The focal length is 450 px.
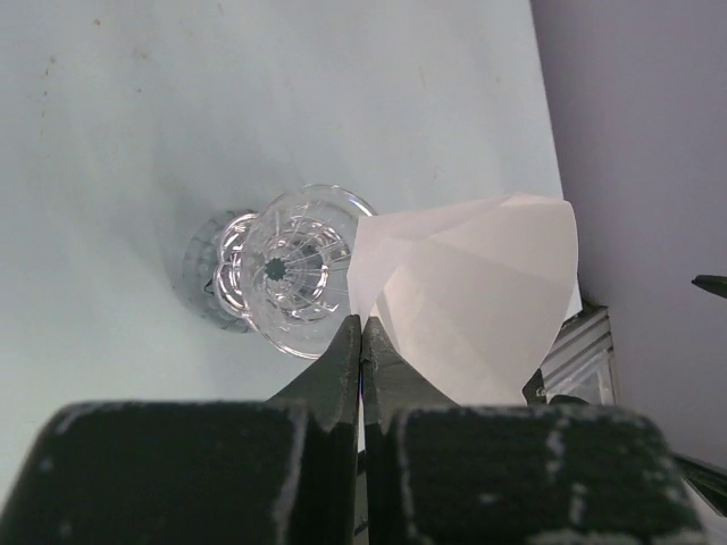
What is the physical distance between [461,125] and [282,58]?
25.0 centimetres

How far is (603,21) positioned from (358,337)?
0.731 meters

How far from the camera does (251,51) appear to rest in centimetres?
41.7

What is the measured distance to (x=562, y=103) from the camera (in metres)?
0.721

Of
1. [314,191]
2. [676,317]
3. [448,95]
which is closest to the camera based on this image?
[314,191]

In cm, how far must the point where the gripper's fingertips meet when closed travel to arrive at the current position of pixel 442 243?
5.2

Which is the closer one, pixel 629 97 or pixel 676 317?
pixel 629 97

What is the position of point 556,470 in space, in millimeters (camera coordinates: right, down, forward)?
(13, 14, 31)

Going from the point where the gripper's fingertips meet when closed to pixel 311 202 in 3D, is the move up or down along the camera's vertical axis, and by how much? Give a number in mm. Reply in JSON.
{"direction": "up", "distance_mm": 63}

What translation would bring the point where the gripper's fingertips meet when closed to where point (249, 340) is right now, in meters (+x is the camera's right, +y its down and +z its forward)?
(-0.110, 0.043, 0.272)

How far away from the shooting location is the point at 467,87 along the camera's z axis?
0.578 meters

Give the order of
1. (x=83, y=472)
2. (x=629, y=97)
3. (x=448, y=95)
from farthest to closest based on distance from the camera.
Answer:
(x=629, y=97) > (x=448, y=95) > (x=83, y=472)

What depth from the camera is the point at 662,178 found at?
2.098ft

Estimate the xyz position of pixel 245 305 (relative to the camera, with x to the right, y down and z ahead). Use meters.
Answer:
(-0.071, 0.018, 0.259)

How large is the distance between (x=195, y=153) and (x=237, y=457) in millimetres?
405

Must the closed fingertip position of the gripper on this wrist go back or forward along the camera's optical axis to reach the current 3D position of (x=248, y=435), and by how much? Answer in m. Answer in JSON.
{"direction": "back", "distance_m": 0.117}

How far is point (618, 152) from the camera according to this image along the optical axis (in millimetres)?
677

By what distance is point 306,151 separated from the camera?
451mm

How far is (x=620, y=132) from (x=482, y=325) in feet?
2.066

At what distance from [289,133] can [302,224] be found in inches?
7.25

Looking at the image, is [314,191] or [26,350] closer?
[314,191]

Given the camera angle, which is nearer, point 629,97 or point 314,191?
point 314,191

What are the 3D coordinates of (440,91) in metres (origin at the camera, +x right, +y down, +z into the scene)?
(0.091, -0.230, 0.552)

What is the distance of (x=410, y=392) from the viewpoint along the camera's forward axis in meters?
0.087

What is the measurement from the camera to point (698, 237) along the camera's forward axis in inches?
24.69

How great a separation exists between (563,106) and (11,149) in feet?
2.387

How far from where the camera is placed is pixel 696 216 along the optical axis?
2.036 ft
